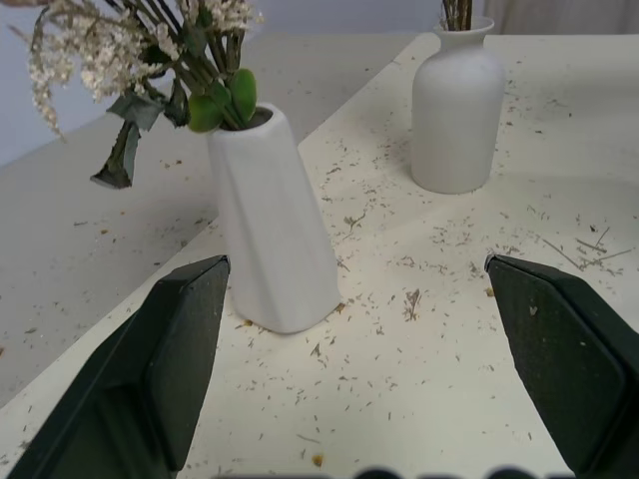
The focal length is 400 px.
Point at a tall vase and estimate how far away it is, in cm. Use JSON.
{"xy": [460, 82], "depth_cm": 30.1}
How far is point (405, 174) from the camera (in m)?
0.399
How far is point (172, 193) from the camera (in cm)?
42.8
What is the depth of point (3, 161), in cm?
54.9
